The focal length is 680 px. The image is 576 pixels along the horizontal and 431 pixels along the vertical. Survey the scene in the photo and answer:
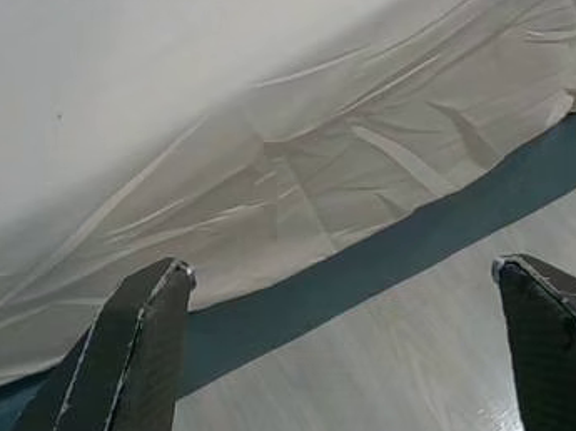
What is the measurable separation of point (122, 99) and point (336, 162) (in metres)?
0.17

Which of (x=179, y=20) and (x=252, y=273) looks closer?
(x=179, y=20)

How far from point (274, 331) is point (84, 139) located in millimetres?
367

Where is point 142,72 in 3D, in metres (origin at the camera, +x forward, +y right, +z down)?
(0.504, -0.106, -0.105)

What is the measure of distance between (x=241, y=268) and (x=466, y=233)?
32.4 cm

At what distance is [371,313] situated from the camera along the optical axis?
0.83 m

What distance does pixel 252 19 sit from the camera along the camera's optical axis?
0.50 metres

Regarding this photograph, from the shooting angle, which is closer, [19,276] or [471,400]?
[19,276]

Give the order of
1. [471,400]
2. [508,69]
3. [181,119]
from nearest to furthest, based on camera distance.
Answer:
1. [181,119]
2. [508,69]
3. [471,400]

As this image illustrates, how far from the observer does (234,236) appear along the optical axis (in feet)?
1.85

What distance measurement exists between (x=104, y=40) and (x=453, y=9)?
26.4 centimetres

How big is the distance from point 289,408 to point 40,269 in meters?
0.39

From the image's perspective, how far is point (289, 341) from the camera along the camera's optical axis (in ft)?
2.72

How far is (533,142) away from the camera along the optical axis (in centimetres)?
67.4

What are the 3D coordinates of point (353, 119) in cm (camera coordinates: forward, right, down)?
(51.9, 5.0, -7.3)

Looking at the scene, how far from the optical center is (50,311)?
1.791ft

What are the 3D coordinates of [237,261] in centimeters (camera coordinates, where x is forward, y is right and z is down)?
(59.3, -4.2, 3.9)

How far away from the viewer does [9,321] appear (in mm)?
541

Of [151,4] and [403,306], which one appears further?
[403,306]

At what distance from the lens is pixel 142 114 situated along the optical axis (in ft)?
1.60

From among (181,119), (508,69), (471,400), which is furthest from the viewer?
(471,400)

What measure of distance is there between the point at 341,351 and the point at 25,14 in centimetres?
49.7

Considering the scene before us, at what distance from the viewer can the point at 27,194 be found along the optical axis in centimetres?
49.0
